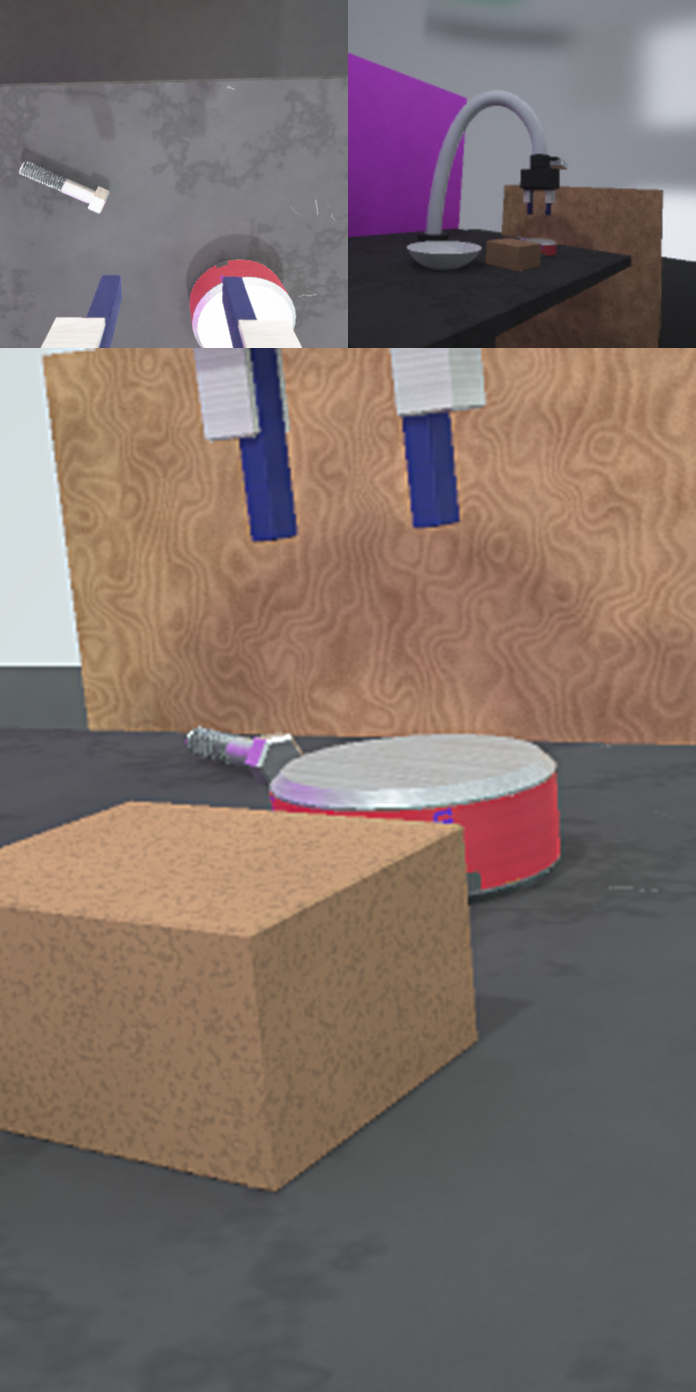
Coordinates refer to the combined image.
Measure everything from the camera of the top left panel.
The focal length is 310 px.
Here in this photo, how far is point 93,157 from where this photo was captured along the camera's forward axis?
0.25 m

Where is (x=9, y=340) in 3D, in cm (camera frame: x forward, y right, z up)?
(29.1, -15.6, -15.8)

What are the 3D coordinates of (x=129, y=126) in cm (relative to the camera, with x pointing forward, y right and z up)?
(24.2, -3.5, 3.7)

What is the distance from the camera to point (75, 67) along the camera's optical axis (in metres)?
0.87

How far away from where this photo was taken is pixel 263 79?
238mm

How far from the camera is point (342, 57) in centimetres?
89.4

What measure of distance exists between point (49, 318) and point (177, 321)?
0.12 metres

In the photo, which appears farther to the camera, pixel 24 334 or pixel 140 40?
pixel 140 40

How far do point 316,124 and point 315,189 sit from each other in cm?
5.4

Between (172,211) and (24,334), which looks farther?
(24,334)

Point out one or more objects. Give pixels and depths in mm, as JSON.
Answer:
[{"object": "bolt", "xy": [66, 186], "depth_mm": 238}, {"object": "can", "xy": [259, 291], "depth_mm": 246}]

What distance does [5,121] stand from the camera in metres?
0.24

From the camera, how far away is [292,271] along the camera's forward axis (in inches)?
11.12

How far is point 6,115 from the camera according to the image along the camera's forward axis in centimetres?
23.6

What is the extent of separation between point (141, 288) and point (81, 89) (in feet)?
0.59

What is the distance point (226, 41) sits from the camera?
87.0 cm

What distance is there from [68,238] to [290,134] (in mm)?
203

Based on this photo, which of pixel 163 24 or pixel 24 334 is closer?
pixel 24 334
